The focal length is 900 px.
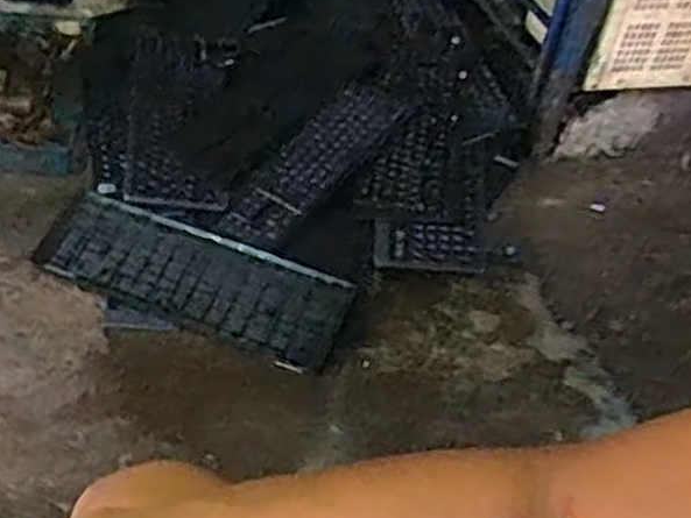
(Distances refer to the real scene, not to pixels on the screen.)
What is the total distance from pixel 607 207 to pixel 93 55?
35.95 inches

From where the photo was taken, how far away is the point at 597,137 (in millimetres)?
1601

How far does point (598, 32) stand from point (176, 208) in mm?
726

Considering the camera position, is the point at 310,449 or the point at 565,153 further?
the point at 565,153

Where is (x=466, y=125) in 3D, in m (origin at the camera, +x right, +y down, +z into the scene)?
(0.194, -0.222, 1.555)

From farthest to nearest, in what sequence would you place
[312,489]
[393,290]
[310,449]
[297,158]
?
[297,158]
[393,290]
[310,449]
[312,489]

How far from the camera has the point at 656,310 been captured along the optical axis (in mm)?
1352

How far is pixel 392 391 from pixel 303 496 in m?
0.755

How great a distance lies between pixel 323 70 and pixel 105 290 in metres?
0.553

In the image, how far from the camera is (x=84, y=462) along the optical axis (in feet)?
3.300

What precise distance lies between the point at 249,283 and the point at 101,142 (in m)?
0.359

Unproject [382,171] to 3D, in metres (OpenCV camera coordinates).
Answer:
(0.056, -0.142, 1.499)

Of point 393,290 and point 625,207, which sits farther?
point 625,207

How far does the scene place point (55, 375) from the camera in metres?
1.104

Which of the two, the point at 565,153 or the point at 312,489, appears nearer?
the point at 312,489

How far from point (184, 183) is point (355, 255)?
0.287m

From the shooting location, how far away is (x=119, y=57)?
5.098 ft

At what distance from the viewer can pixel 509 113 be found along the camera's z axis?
157.6 centimetres

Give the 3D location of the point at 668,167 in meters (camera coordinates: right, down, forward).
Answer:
(0.535, -0.154, 1.636)

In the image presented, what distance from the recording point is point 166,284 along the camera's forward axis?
123.4 cm

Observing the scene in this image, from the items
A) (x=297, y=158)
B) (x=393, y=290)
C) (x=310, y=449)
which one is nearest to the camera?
(x=310, y=449)

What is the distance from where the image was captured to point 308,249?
130.6cm

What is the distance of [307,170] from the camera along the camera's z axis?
1.458 m
